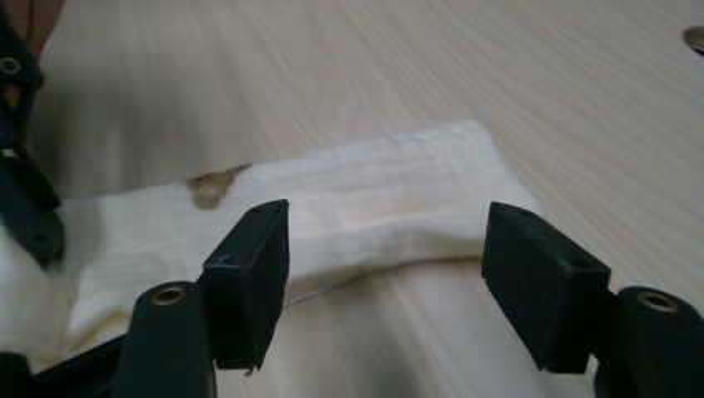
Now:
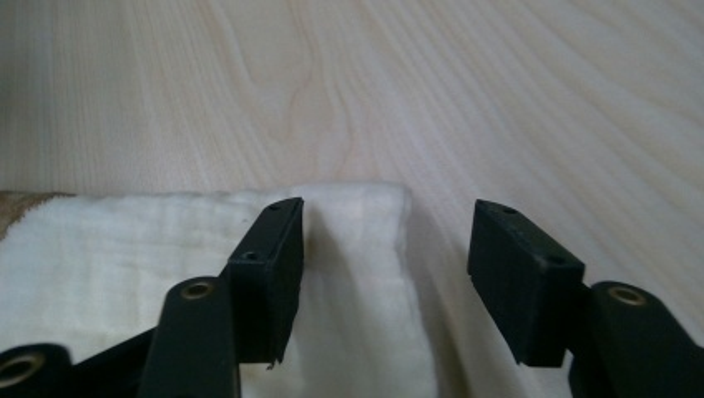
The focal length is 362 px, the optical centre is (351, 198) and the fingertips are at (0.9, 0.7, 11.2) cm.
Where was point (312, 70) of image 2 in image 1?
[331, 67]
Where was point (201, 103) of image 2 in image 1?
[258, 86]
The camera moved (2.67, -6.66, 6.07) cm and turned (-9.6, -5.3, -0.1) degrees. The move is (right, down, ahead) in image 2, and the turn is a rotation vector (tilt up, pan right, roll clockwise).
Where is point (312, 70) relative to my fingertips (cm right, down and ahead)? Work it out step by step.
Match in image 1: (331, 67)
Lens distortion: small
Without the rotation = (331, 67) rotated by (9.6, 5.3, 0.1) degrees = (365, -7)
Disparity in y = -7 - 70 = -77 px
Pixels from centre = -7 - 198 = -205 px
Depth = (focal length * move down - pixels from centre * move ahead) / disparity = (362 * (-6.66) - (-205) * 6.07) / (-77) = (-2410.92 - (-1244.35)) / (-77) = -1166.57 / (-77) = 15.2 cm
Right of the camera = (x - centre x) * depth / focal length = (312 - 351) * 15.2 / 362 = -1.6 cm
Down from the camera = (y - centre y) * depth / focal length = (70 - 198) * 15.2 / 362 = -5.4 cm
Offset = (right, down, depth) - fingertips = (-1.6, -5.4, 15.2) - (0.9, 0.7, 11.2) = (-2.5, -6.1, 4.0) cm
Would closing now pinch that exact spot? no
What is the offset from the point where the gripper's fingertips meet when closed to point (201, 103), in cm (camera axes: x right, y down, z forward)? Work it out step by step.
Match in image 1: (258, 86)
Lens distortion: small
Without the rotation = (258, 86) rotated by (9.6, 5.3, 0.1) degrees = (288, 18)
Disparity in x = 288 - 201 = 87 px
Pixels from centre = 288 - 351 = -63 px
Depth = (focal length * move right - pixels from centre * move ahead) / disparity = (362 * 2.67 - (-63) * 6.07) / 87 = (966.54 - (-382.41)) / 87 = 1348.95 / 87 = 15.5 cm
Right of the camera = (x - centre x) * depth / focal length = (201 - 351) * 15.5 / 362 = -6.4 cm
Down from the camera = (y - centre y) * depth / focal length = (103 - 198) * 15.5 / 362 = -4.1 cm
Offset = (right, down, depth) - fingertips = (-6.4, -4.1, 15.5) - (0.9, 0.7, 11.2) = (-7.3, -4.8, 4.3) cm
Would closing now pinch that exact spot? no
